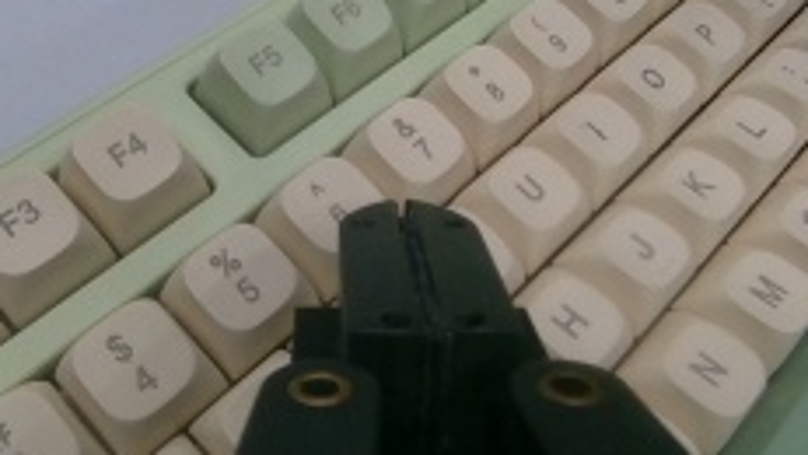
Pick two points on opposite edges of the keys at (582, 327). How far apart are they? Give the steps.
True size ≈ 1.5 cm
Endpoints: (543, 288), (615, 360)
Apparent size = √((615 - 543)² + (360 - 288)²) = 102 px
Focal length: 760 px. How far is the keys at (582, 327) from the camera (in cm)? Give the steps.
Depth = focal length × true size / apparent size = 760 × 1.5 / 102 = 11.2 cm
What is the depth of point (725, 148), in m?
0.135
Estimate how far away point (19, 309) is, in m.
0.109
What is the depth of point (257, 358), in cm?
11.0
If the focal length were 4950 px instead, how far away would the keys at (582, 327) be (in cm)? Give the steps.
Depth = focal length × true size / apparent size = 4950 × 1.5 / 102 = 72.8 cm
